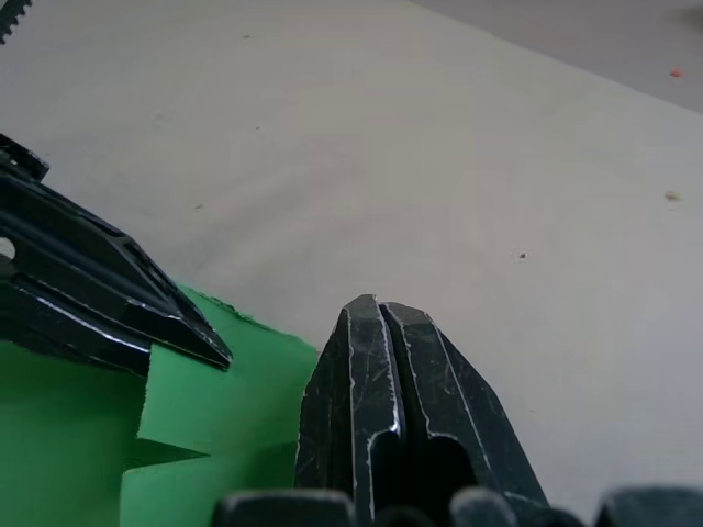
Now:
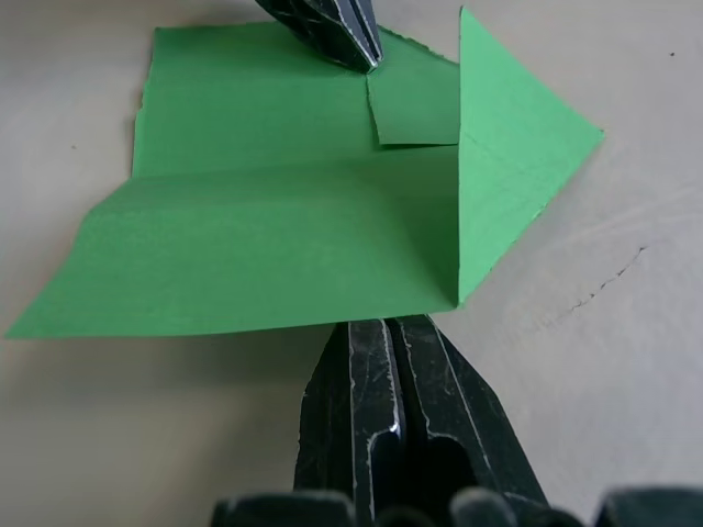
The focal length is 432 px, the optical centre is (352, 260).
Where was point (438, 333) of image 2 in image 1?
on the gripper
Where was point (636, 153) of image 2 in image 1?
hidden
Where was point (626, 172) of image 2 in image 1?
hidden
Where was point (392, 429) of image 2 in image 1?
on the gripper
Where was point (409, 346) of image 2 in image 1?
on the gripper
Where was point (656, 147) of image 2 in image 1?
hidden
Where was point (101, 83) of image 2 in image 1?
out of view
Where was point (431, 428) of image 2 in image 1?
on the gripper
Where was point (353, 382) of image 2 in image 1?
on the gripper
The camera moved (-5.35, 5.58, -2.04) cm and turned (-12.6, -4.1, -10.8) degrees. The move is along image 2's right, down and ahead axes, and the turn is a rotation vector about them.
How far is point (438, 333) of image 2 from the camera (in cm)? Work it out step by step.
Same point in image 1: it moves with the camera, so can't triangulate
Depth ≈ 7.4 cm
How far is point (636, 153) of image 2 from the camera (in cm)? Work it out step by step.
Same point in image 1: hidden, so can't triangulate
Depth ≈ 12.9 cm
